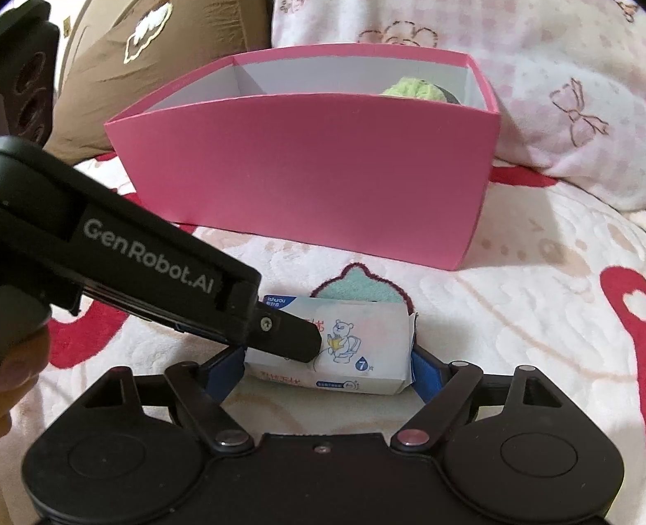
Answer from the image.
The camera is separated from point (399, 356) by 4 inches.
The camera is separated from point (138, 46) by 14 inches.
The camera is separated from point (254, 134) by 6 inches.
The camera is separated from point (485, 208) by 9 inches.
The camera is separated from point (114, 360) by 6 inches.
The camera is separated from point (534, 210) by 8 inches.
Along the camera's viewing axis, point (180, 148) is 7 inches out.
